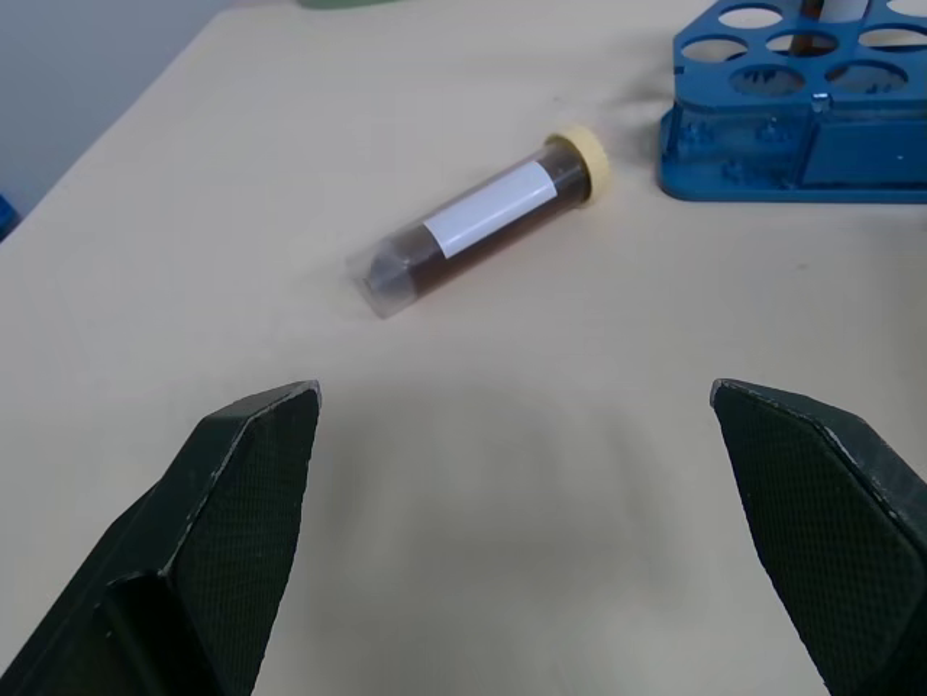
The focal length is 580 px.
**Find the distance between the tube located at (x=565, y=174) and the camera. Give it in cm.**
It's 24.0 cm away.

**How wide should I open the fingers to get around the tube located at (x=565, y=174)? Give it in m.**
Looks like 0.026 m.

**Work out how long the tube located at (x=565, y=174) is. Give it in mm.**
My estimate is 117 mm.

